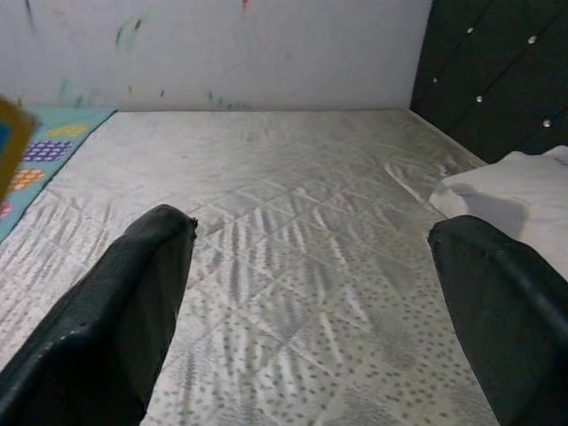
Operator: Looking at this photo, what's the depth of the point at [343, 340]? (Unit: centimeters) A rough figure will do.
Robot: 54 centimeters.
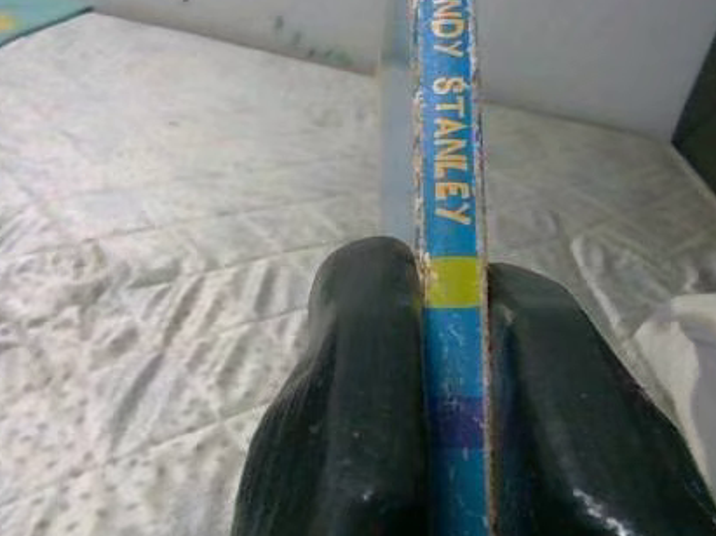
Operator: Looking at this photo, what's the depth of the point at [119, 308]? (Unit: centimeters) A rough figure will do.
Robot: 66 centimeters.
